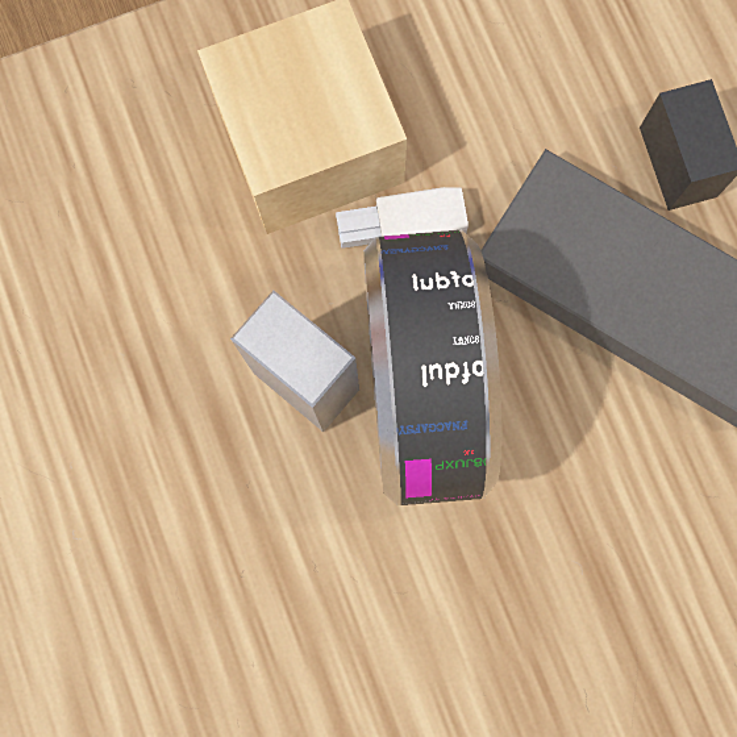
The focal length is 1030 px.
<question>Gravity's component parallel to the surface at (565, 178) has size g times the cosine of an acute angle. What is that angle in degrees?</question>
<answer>Roughly 90°.</answer>
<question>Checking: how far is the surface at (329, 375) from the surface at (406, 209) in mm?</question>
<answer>Roughly 87 millimetres.</answer>
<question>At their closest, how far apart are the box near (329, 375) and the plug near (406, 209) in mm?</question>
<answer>Roughly 36 millimetres.</answer>
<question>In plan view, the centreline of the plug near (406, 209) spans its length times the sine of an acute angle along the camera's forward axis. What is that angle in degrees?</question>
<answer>Roughly 9°.</answer>
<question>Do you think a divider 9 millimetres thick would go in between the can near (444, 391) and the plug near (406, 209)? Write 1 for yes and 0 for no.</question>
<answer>1</answer>
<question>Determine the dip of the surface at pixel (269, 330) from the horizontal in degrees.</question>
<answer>Roughly 0°.</answer>
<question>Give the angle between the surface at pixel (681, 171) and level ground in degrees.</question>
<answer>Roughly 89°.</answer>
